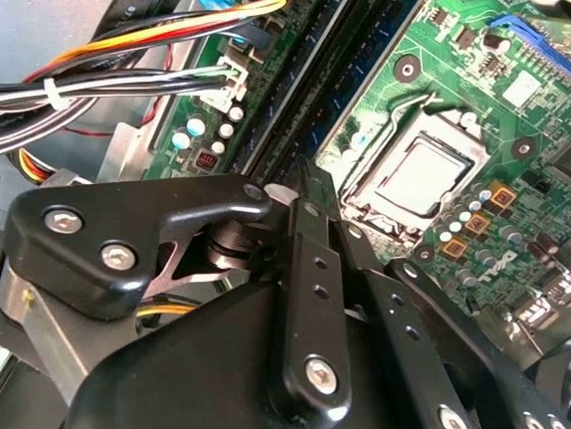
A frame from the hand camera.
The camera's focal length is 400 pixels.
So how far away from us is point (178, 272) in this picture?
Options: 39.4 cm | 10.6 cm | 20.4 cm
10.6 cm

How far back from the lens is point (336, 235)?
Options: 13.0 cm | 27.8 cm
13.0 cm

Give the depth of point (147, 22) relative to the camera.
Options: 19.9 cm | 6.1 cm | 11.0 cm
11.0 cm

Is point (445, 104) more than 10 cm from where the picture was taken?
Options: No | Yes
Yes

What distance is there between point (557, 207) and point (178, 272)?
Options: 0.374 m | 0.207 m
0.207 m

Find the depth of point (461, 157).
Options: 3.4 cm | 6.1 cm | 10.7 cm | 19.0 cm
19.0 cm

